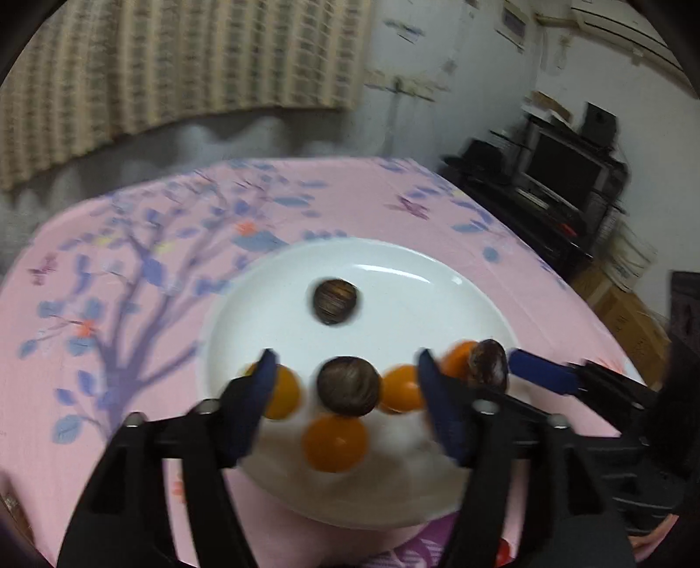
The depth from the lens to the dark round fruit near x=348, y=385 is 13.8 centimeters.
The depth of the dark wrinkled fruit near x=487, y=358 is 13.2 centimeters.
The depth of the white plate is 25.9 centimeters.
